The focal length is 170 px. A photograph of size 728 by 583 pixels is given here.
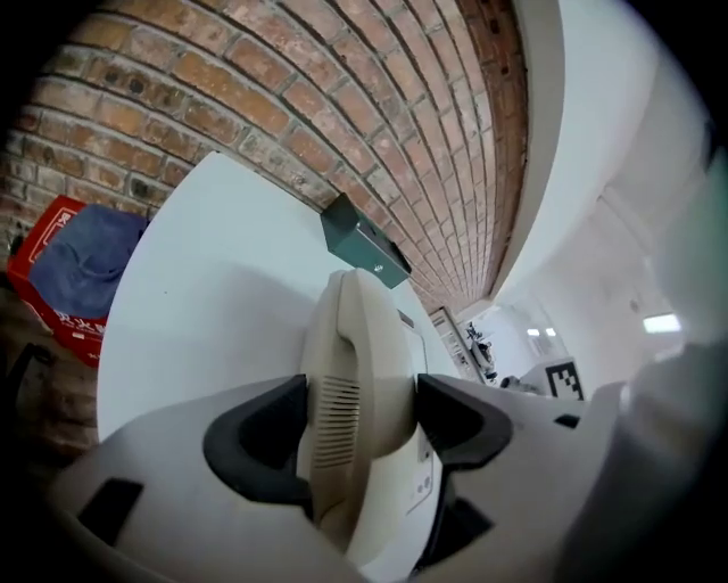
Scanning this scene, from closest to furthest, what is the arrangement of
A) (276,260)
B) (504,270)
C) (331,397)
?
(331,397), (276,260), (504,270)

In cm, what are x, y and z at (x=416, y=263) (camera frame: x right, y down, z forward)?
(25.4, -13.2, 79.9)

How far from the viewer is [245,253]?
166 millimetres

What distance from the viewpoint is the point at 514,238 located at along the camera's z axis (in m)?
0.848

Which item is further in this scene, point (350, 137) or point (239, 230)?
point (350, 137)

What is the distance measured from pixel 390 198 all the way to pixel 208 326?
1.574ft

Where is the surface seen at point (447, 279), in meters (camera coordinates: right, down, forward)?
(0.597, -0.083, 1.156)

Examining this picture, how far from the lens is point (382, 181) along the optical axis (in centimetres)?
38.7

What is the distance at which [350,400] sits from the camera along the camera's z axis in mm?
79

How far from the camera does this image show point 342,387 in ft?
0.262

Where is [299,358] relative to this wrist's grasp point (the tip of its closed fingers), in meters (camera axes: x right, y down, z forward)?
(-0.070, 0.011, 0.044)

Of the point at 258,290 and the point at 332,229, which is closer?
the point at 258,290

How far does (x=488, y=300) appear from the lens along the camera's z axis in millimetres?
2534

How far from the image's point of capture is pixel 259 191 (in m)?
0.246

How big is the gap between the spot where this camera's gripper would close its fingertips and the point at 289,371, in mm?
80

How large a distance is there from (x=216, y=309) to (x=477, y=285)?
2065 millimetres

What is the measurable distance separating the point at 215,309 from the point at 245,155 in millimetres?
303

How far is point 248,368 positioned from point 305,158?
365 mm

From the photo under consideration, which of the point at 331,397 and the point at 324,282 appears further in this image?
the point at 324,282

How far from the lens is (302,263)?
0.782 ft

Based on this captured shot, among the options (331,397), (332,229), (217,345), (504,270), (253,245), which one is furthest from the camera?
(504,270)

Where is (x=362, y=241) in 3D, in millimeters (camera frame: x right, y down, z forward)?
(-3, -94, 321)

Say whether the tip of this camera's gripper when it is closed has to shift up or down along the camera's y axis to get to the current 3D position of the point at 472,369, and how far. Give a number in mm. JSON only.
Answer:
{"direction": "down", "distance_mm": 742}

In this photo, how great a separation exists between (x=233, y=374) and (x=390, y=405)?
4.39 inches

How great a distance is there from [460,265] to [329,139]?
3.417ft

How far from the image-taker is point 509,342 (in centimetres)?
533.9

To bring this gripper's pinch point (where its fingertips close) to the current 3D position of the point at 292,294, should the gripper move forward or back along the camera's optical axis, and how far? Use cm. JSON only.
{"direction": "forward", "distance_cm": 8.3}
